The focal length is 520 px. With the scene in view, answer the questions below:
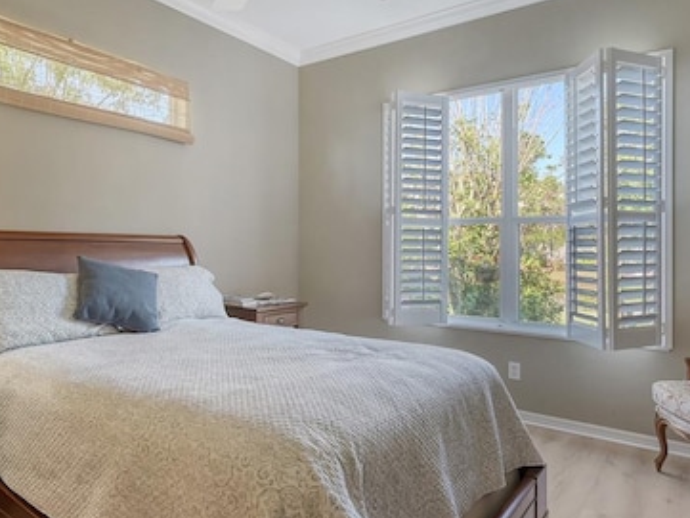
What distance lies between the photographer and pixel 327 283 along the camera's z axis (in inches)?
183

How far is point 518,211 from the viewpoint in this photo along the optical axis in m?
3.95

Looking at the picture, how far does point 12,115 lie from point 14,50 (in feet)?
1.14

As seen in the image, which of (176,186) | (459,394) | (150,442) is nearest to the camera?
(150,442)

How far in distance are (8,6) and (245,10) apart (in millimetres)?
1704

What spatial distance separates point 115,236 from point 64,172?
481 millimetres

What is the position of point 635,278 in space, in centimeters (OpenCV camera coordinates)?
(162, 10, 327)

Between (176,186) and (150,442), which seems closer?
(150,442)

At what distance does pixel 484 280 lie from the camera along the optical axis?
13.5ft

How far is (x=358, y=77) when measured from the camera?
173 inches

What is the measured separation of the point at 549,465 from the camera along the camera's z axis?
3146mm

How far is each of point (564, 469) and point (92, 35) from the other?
366cm

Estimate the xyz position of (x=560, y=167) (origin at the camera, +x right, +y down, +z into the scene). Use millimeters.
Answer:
(1437, -637, 3792)

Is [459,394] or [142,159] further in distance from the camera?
[142,159]

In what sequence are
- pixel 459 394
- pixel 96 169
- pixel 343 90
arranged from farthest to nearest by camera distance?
1. pixel 343 90
2. pixel 96 169
3. pixel 459 394

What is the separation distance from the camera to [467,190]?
415 cm

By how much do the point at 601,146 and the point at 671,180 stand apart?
457 mm

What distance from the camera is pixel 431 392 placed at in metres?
1.75

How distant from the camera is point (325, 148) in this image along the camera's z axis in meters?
4.60

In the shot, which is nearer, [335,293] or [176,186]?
[176,186]

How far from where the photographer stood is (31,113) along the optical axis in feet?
8.66

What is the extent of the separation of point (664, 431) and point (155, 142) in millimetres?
3400

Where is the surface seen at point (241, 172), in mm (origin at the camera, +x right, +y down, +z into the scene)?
(-851, -702, 4131)
